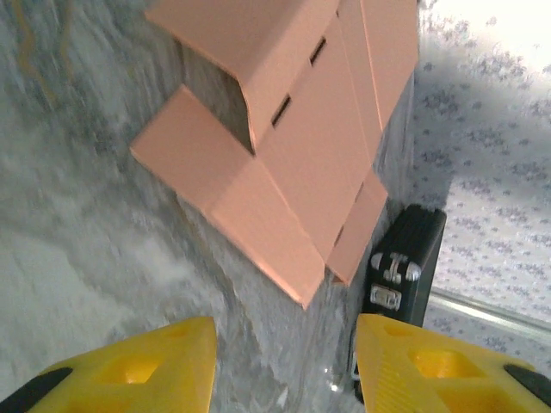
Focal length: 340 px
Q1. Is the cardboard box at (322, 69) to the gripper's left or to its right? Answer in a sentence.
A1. To reach the cardboard box at (322, 69), the hand has to go right.

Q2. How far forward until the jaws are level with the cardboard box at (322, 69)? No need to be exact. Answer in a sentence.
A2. The approach depth from the fingertips to the cardboard box at (322, 69) is about 14 centimeters.

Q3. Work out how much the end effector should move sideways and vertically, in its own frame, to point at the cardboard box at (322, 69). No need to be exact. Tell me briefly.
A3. You'd move 2 centimeters right and 6 centimeters up.

